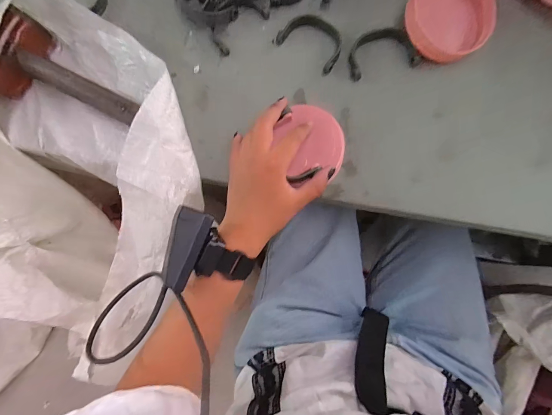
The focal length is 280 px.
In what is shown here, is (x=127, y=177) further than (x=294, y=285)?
No

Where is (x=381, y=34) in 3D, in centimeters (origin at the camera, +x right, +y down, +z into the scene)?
(12.5, -20.4, 33.1)

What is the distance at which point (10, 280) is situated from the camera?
15.35 inches

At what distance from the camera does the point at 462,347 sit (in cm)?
36.4

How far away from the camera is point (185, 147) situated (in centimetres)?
32.0

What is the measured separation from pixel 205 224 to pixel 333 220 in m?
0.217

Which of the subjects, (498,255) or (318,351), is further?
(498,255)

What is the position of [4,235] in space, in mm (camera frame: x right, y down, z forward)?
(-397, 41, 410)

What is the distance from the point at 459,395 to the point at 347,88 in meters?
0.368

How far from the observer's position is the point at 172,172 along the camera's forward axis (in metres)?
0.315

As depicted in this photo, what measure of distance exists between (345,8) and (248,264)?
33.0cm

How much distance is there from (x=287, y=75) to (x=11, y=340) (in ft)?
4.194

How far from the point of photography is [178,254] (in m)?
0.240

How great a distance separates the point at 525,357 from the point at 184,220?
0.539 m

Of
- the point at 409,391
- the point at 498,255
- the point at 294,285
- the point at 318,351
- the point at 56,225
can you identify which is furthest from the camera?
the point at 498,255

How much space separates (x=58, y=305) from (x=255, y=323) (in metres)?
0.293

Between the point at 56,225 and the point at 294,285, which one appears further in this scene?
the point at 56,225

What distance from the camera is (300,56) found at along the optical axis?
0.345 meters

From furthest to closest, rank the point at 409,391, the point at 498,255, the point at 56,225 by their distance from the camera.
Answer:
the point at 498,255
the point at 56,225
the point at 409,391

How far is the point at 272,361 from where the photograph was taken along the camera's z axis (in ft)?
1.161

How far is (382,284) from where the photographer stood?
45.2 cm

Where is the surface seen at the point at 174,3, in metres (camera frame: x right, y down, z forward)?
(-0.132, -0.266, 0.366)

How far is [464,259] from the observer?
436 millimetres
